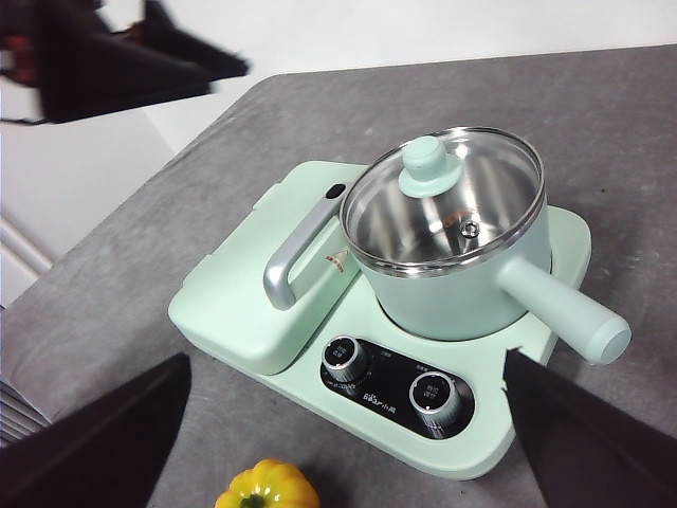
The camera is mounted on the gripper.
Which of the two, the surface at (353, 427) or the surface at (138, 216), is further from the camera?

the surface at (138, 216)

what depth is the surface at (532, 216) at

320 millimetres

What depth does the camera see the surface at (107, 166) at?

1445 millimetres

Is the surface at (325, 292) more than 200 millimetres from where the picture was taken? True or false?

true

What is the Euclidean distance between the surface at (138, 216) and the surface at (107, 166)?

718 millimetres

